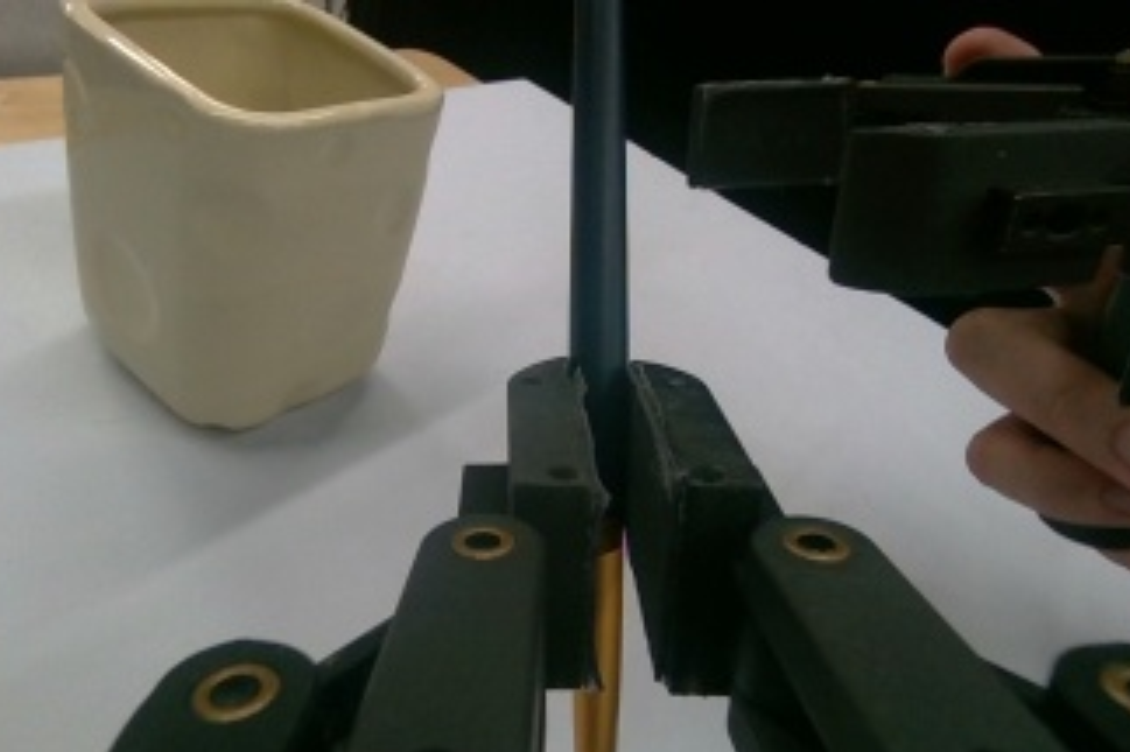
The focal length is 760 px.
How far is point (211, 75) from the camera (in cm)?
23.7
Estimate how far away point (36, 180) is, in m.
0.311
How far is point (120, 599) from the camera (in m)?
0.196
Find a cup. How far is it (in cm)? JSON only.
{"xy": [253, 120], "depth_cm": 17.4}
